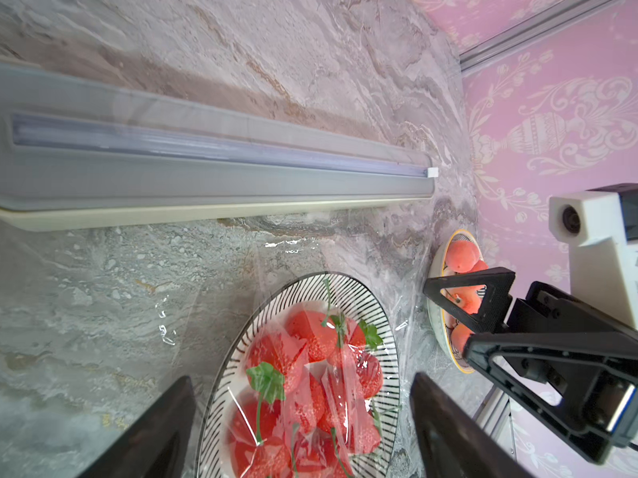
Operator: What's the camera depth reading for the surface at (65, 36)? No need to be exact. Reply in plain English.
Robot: It's roughly 141 mm from the lens.
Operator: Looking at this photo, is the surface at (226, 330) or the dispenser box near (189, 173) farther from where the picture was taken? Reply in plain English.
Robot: It's the surface at (226, 330).
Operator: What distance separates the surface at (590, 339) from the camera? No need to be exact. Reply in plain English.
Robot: It's roughly 157 mm from the lens.
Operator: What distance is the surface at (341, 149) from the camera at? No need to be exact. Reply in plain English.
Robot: It's about 207 mm away.
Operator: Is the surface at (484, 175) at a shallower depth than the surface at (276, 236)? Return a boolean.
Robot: false
